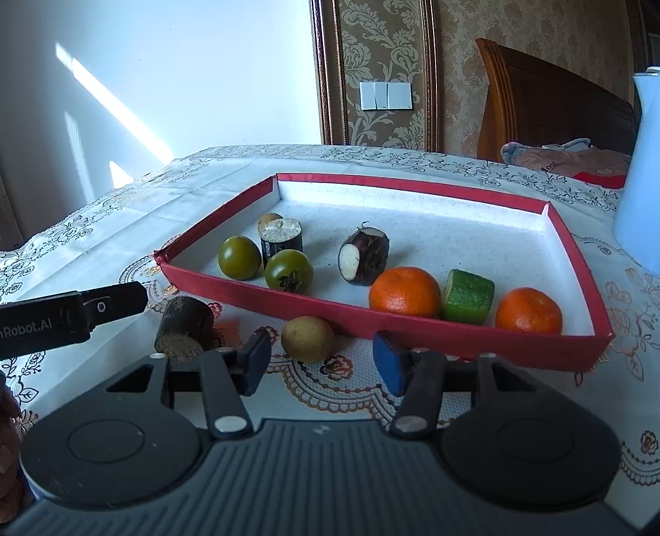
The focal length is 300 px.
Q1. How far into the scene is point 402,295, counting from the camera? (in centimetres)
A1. The depth is 16.6 cm.

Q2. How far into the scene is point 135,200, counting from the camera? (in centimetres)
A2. The depth is 46.4 cm.

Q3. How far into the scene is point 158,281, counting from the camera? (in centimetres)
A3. The depth is 25.2 cm.

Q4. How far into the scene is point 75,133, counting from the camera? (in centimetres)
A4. The depth is 70.7 cm.

